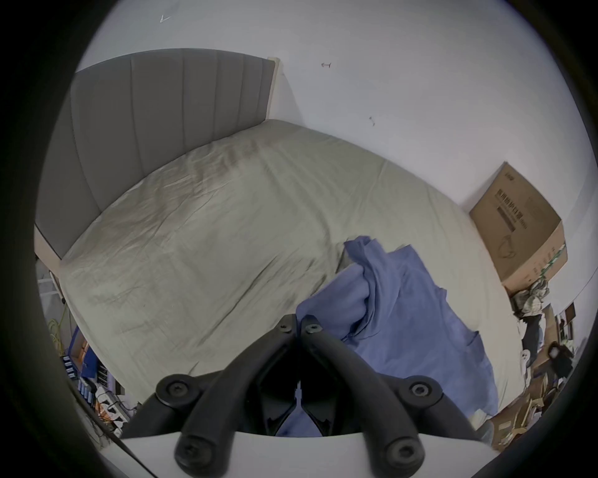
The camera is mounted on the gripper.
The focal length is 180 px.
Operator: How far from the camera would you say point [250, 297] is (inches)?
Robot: 9.3
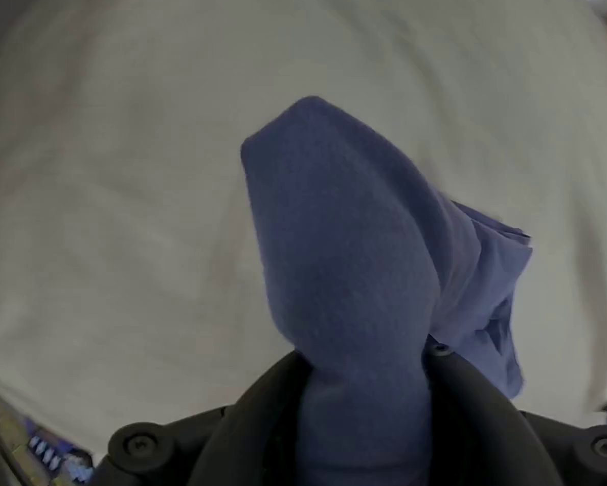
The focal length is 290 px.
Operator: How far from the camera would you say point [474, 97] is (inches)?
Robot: 9.3
